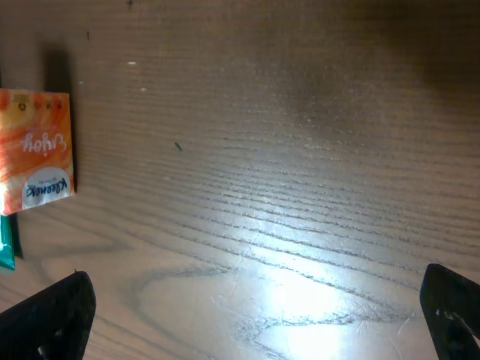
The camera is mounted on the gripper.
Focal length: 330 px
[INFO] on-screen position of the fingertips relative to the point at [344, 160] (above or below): below
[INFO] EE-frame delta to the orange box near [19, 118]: left by 13.9 cm; up by 2.4 cm; forward by 11.7 cm
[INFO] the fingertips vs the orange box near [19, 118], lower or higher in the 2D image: lower
